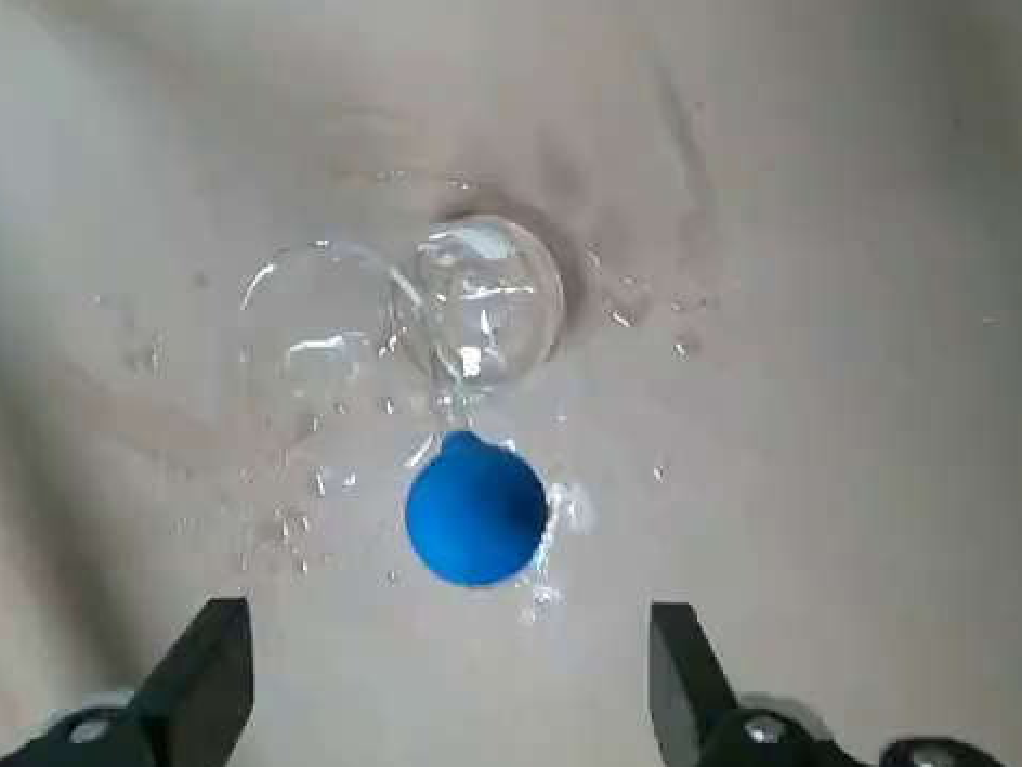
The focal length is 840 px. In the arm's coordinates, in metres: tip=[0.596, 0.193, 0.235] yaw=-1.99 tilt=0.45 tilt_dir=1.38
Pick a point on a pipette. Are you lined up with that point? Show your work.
Pipette: at (477, 508)
Where the gripper would land: (531, 544)
Error right in the image ≈ -0.011 m
Error up in the image ≈ 0.008 m
Image right, in the arm's axes = (cos(yaw), sin(yaw)) = (cos(-1.99), sin(-1.99)) = (-0.407, -0.913)
Image up, in the arm's axes = (-sin(yaw), cos(yaw)) = (0.913, -0.407)
Move = error right * image right + error up * image up = -0.011 * (-0.407, -0.913) + 0.008 * (0.913, -0.407) = (0.012, 0.007) m
New position = tip + move = (0.596, 0.193) + (0.012, 0.007) = (0.608, 0.200) m
Distance to move = sqrt(0.012^2 + 0.007^2) = 0.014 m
Lined up (within 0.02 m)? 0.014 < 0.02, so yes
